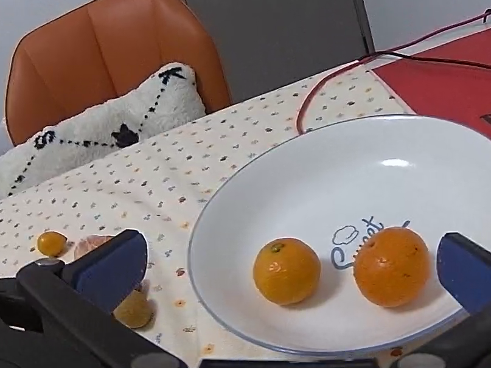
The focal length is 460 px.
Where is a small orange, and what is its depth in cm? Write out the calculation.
Position in the image: (285, 266)
Endpoints: (252, 271), (320, 271)
Size in the image = 320 − 252 = 68 px
Actual size ≈ 3.8 cm
Depth = focal length × actual size / size in the image = 460 × 3.8 / 68 = 25.7 cm
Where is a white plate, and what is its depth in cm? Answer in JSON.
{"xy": [339, 181], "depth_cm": 33.6}
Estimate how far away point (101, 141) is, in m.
0.816
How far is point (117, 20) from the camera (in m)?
0.911
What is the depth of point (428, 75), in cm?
47.0
